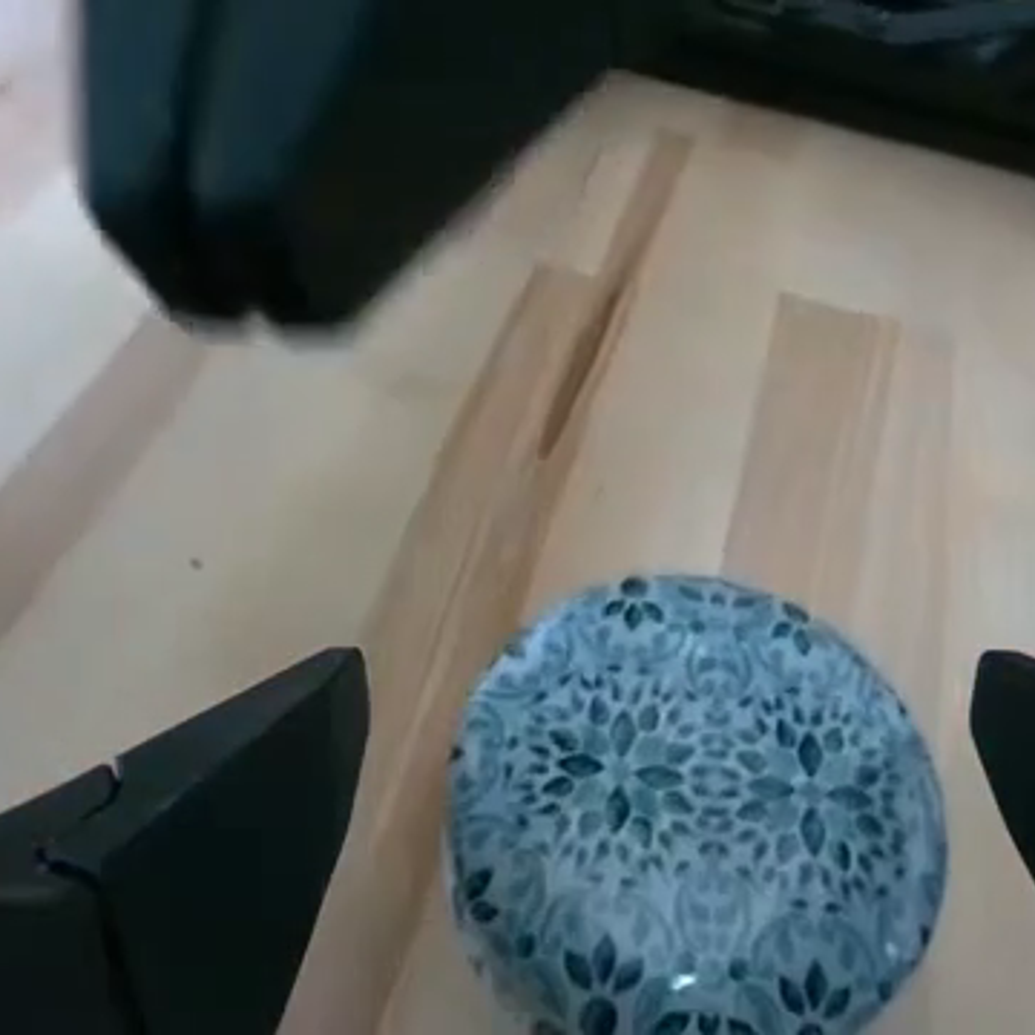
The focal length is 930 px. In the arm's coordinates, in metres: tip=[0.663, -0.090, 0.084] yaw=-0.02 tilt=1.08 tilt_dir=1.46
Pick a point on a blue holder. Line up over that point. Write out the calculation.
Blue holder: pixel (700, 792)
Where the gripper would land: (660, 727)
Offset right in the picture ≈ 0.005 m
Offset up in the picture ≈ -0.008 m
Picture right, in the arm's axes = (cos(yaw), sin(yaw)) = (cos(-0.02), sin(-0.02)) = (1.000, -0.020)
Picture up, in the arm's axes = (-sin(yaw), cos(yaw)) = (0.020, 1.000)
Move = offset right × picture right + offset up × picture up = 0.005 × (1.000, -0.020) + (-0.008) × (0.020, 1.000) = (0.005, -0.008) m
New position = tip + move = (0.663, -0.090) + (0.005, -0.008) = (0.668, -0.098) m
Length of the move = √(0.005² + (-0.008)²) = 0.009 m
Lined up to begin with (within 0.02 m)? 0.009 < 0.02, so yes
